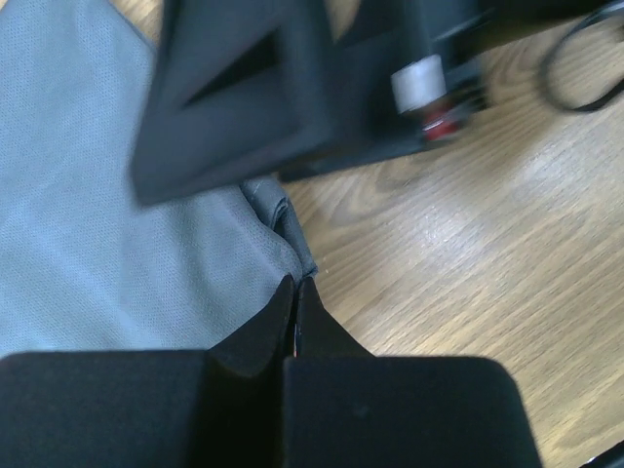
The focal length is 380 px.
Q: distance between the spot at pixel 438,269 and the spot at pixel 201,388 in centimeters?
roughly 17.5 cm
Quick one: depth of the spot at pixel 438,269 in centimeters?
roughly 19.5 cm
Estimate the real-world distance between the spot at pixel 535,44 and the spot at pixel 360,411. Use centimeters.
roughly 20.7 cm
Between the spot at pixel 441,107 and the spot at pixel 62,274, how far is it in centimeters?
roughly 20.4 cm
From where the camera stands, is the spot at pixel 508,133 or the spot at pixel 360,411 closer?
the spot at pixel 360,411
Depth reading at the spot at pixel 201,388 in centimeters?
roughly 3.6 cm
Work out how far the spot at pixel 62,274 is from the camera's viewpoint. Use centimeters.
roughly 20.0 cm
